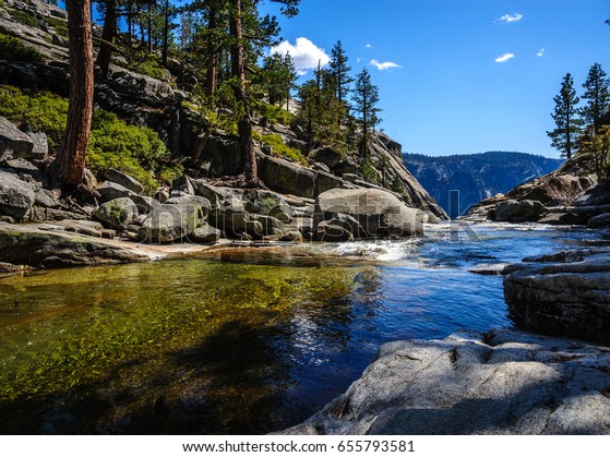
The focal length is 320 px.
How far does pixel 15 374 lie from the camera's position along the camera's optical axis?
11.2 ft

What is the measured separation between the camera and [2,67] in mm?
17610

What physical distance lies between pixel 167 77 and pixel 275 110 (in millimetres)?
18131

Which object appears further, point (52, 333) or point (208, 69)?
point (208, 69)

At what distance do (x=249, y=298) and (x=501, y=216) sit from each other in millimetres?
32982

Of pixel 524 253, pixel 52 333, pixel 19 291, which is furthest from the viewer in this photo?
pixel 524 253

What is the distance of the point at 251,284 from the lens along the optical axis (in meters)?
7.36

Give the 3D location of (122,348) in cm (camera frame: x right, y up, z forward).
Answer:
(-234, -154, 408)

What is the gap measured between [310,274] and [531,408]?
6554mm

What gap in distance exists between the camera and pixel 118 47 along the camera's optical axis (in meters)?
21.0

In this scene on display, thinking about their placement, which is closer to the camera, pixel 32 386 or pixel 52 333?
pixel 32 386

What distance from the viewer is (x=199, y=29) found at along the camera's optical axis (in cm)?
1857

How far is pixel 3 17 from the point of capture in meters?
29.0

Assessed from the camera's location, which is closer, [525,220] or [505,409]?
[505,409]

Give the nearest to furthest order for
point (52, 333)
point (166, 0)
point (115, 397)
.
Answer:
point (115, 397) → point (52, 333) → point (166, 0)

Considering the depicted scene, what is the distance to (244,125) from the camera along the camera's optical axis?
1982cm

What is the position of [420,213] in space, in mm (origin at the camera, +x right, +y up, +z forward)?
(8530, 1134, 23952)

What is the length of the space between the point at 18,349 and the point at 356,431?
4.18m

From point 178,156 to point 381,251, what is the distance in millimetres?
15262

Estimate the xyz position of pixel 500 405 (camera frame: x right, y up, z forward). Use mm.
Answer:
(1350, -1223, 2254)

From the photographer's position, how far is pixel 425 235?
60.9ft

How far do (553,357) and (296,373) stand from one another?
257 cm

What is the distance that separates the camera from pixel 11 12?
113 feet
